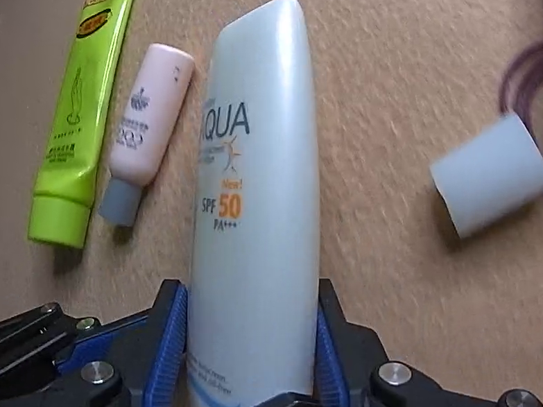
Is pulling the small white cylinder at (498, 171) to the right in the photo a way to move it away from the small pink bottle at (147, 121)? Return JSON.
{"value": "yes"}
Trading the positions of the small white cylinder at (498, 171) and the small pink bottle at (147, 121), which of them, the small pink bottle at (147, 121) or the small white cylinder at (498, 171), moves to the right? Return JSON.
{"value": "the small pink bottle"}
